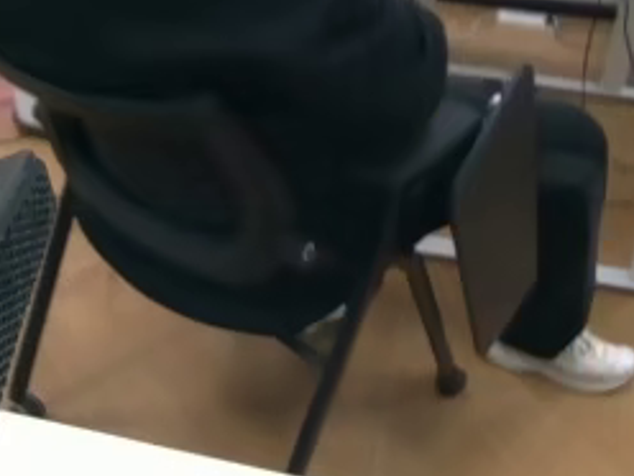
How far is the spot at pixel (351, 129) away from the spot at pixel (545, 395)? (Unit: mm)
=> 847 millimeters.
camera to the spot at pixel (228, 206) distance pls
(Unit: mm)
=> 925 millimeters.
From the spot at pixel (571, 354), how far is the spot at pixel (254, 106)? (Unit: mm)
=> 922 millimeters.
